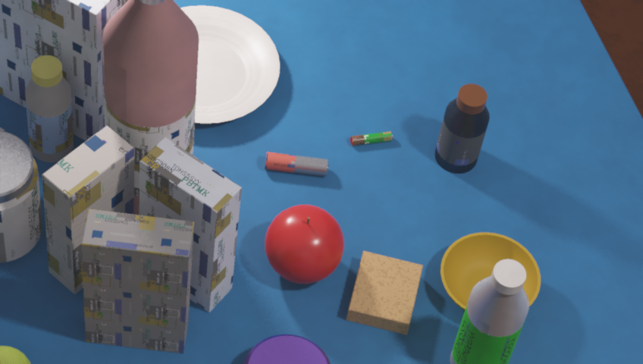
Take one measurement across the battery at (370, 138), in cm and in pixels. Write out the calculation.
Actual span ≈ 4.6 cm
Edge pixels: (350, 141), (392, 135)
Apparent span = sqrt((392 - 350)^2 + (141 - 135)^2) = 42 px
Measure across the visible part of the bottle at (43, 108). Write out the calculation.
Actual span ≈ 4.4 cm
Edge pixels: (27, 110), (71, 107)
Apparent span = sqrt((71 - 27)^2 + (110 - 107)^2) = 44 px
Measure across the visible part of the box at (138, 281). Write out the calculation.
Actual span ≈ 9.7 cm
Edge pixels: (83, 275), (190, 287)
Apparent span = sqrt((190 - 83)^2 + (287 - 275)^2) = 108 px
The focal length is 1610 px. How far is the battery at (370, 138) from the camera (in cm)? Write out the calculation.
Distance = focal length * actual span / apparent span = 1610 * 4.6 / 42 = 176.3 cm
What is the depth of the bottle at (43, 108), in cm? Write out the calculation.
Distance = focal length * actual span / apparent span = 1610 * 4.4 / 44 = 161.0 cm
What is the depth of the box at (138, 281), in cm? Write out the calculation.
Distance = focal length * actual span / apparent span = 1610 * 9.7 / 108 = 144.6 cm
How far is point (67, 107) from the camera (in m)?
1.614
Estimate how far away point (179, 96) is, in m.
1.495
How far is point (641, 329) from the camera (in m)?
1.622
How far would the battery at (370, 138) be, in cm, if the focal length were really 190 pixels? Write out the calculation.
Distance = focal length * actual span / apparent span = 190 * 4.6 / 42 = 20.8 cm
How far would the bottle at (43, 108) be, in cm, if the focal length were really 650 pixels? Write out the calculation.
Distance = focal length * actual span / apparent span = 650 * 4.4 / 44 = 65.0 cm
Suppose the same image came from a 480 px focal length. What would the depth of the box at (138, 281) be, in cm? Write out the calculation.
Distance = focal length * actual span / apparent span = 480 * 9.7 / 108 = 43.1 cm
